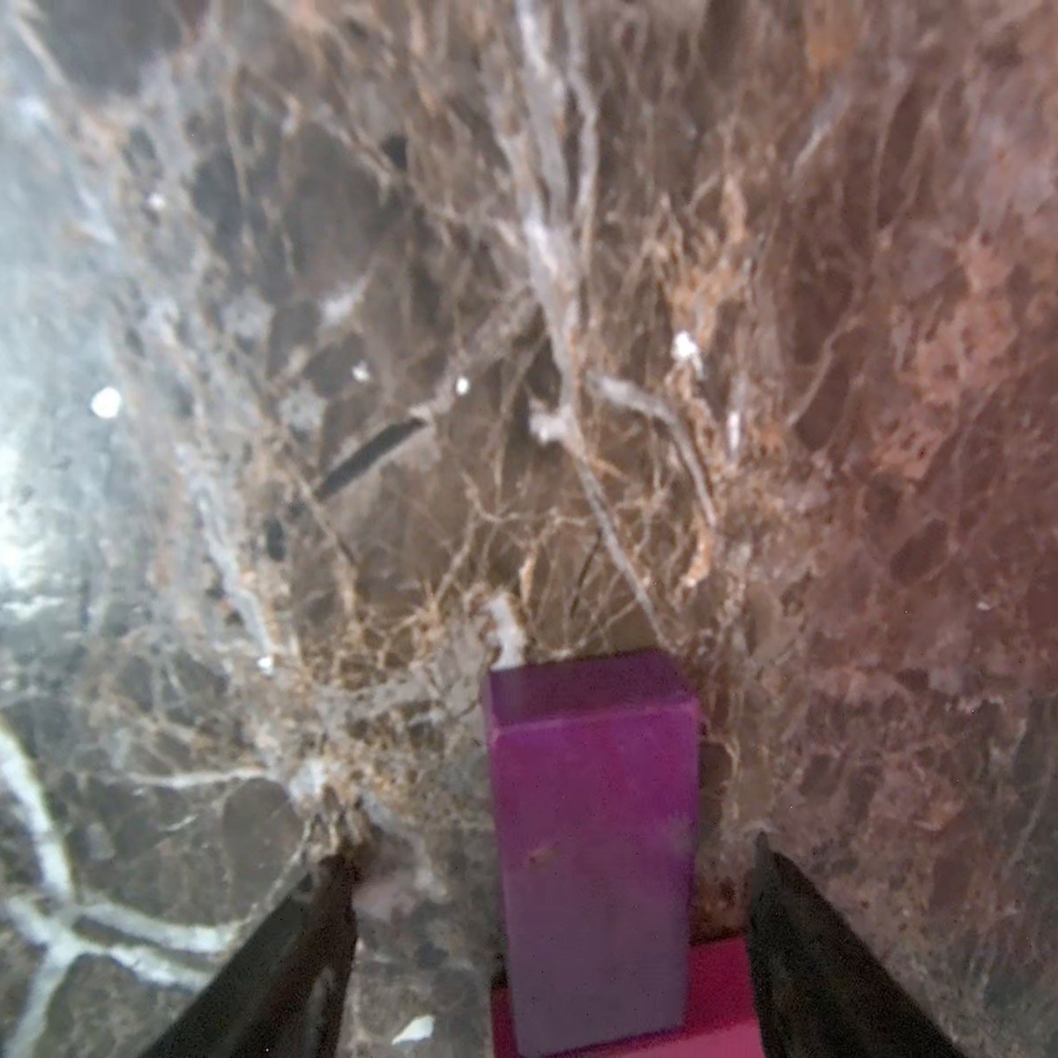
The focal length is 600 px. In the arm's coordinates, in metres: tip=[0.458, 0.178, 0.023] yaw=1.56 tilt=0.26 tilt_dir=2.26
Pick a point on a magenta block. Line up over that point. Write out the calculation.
Magenta block: pixel (714, 988)
Going straight down, the gripper lands at: (550, 882)
Offset right in the picture ≈ 0.029 m
Offset up in the picture ≈ -0.025 m
Picture right, in the arm's axes = (cos(yaw), sin(yaw)) = (cos(1.56), sin(1.56)) = (0.011, 1.000)
Picture up, in the arm's axes = (-sin(yaw), cos(yaw)) = (-1.000, 0.011)
Move = offset right * picture right + offset up * picture up = 0.029 * (0.011, 1.000) + (-0.025) * (-1.000, 0.011) = (0.025, 0.029) m
Target = tip + move = (0.458, 0.178) + (0.025, 0.029) = (0.483, 0.207) m
Length of the move = sqrt(0.025^2 + 0.029^2) = 0.038 m
Lined up before the move (within 0.02 m)? 0.038 >= 0.02, so no
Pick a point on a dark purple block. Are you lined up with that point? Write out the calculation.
Dark purple block: pixel (591, 851)
Going straight down, the gripper lands at: (550, 882)
Offset right in the picture ≈ 0.005 m
Offset up in the picture ≈ 0.012 m
Picture right, in the arm's axes = (cos(yaw), sin(yaw)) = (cos(1.56), sin(1.56)) = (0.011, 1.000)
Picture up, in the arm's axes = (-sin(yaw), cos(yaw)) = (-1.000, 0.011)
Move = offset right * picture right + offset up * picture up = 0.005 * (0.011, 1.000) + 0.012 * (-1.000, 0.011) = (-0.012, 0.005) m
Target = tip + move = (0.458, 0.178) + (-0.012, 0.005) = (0.446, 0.183) m
Length of the move = sqrt((-0.012)^2 + 0.005^2) = 0.013 m
Lined up (within 0.02 m)? 0.013 < 0.02, so yes
